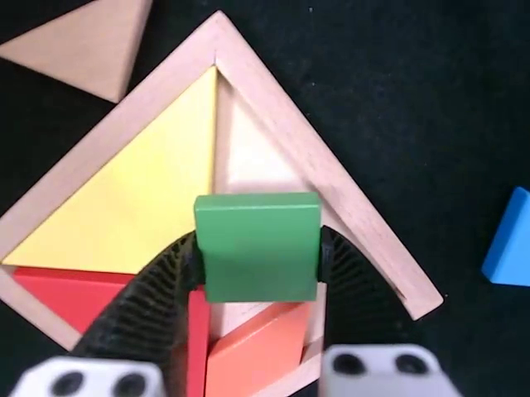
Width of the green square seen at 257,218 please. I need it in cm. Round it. 4 cm
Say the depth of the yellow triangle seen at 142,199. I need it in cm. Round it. 12 cm
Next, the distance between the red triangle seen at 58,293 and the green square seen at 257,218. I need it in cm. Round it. 8 cm
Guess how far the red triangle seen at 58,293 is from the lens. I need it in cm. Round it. 13 cm
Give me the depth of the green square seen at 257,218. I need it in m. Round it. 0.11 m
